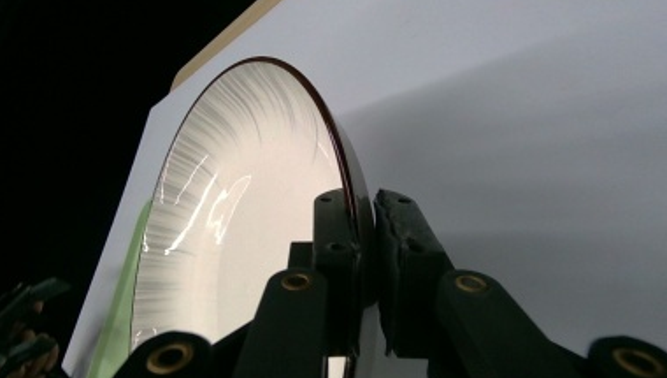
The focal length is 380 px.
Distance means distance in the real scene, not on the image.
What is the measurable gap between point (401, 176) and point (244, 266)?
10.0cm

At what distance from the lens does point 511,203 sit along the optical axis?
0.564 ft

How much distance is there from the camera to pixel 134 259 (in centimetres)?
52.3

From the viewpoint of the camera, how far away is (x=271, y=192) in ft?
0.609

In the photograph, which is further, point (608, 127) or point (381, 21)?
point (381, 21)

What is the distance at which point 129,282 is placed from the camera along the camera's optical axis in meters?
0.518

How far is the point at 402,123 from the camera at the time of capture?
23.4 cm

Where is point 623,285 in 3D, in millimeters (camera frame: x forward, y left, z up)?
(135, -101, -34)

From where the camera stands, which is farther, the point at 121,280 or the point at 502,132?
the point at 121,280

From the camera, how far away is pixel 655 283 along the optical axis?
13.0cm

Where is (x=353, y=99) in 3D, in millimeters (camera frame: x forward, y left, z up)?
(276, -14, 64)

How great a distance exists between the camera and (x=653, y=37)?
153mm

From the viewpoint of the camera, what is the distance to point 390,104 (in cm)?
24.6

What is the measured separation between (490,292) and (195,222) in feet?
0.603

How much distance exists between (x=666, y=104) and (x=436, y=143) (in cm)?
9.5

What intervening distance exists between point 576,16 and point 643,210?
0.095 meters

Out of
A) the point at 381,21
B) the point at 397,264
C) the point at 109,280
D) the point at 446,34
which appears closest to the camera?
the point at 397,264

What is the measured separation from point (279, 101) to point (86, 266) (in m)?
1.221

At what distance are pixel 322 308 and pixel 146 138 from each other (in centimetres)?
74.9

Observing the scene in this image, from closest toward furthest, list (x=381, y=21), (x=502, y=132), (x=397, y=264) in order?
1. (x=397, y=264)
2. (x=502, y=132)
3. (x=381, y=21)

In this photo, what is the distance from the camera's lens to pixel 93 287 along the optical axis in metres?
0.651

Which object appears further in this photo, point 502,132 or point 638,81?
point 502,132

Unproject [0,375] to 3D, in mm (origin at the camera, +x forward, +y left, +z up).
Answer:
(416, 376, -210)
